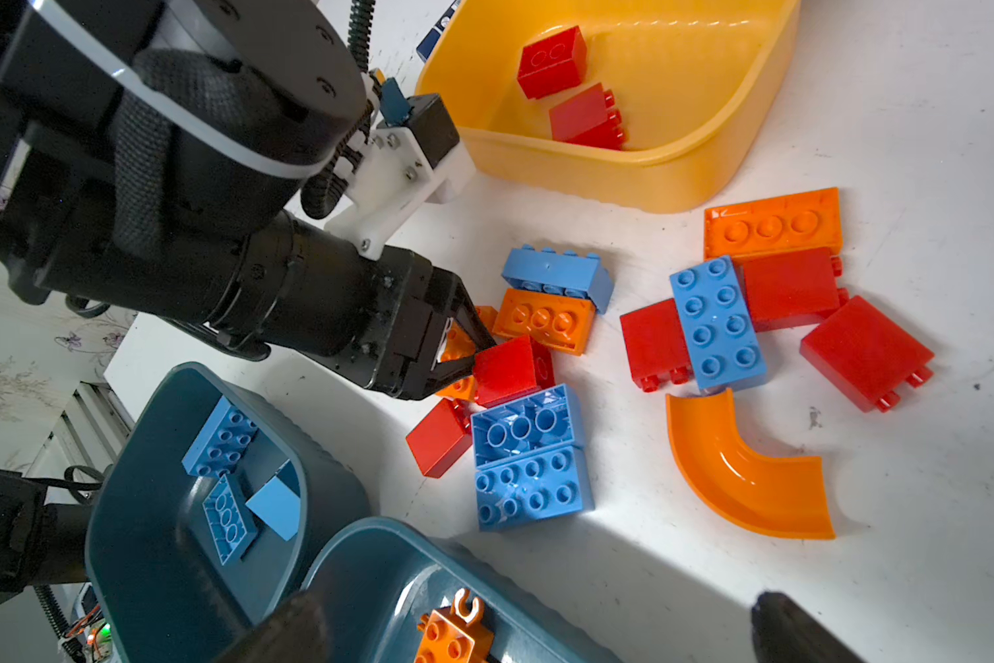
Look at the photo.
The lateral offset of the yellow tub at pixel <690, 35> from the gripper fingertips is 114 mm right.
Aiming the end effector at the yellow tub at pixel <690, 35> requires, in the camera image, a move up.
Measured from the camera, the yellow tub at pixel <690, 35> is 309 mm away.
